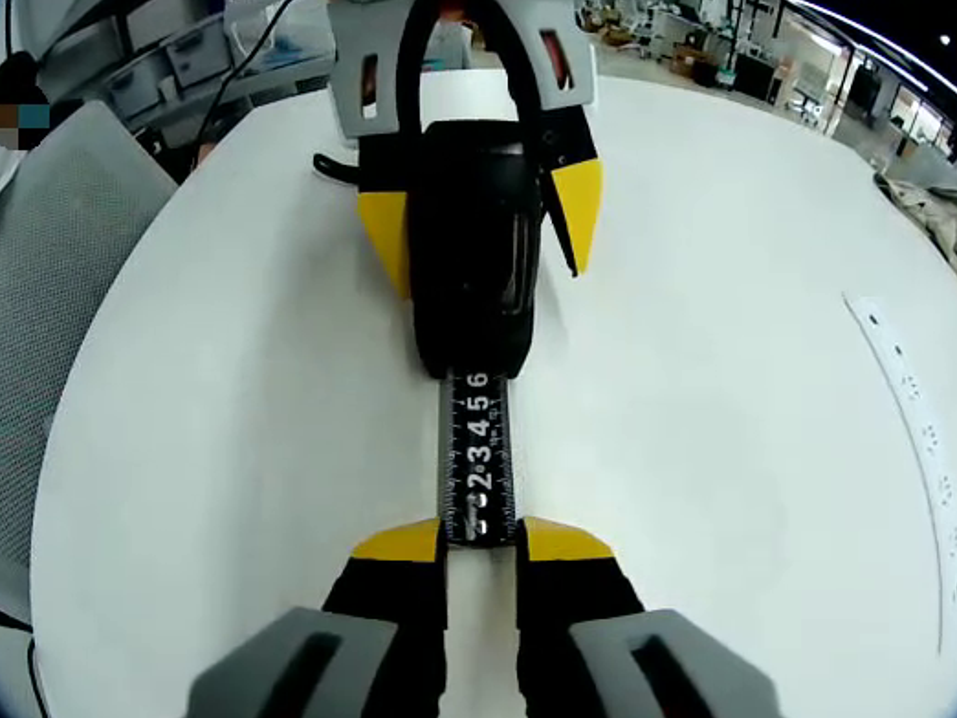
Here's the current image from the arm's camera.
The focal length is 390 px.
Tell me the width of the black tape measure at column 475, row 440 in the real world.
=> 2.3 centimetres
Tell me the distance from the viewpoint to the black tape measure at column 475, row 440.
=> 13.0 centimetres
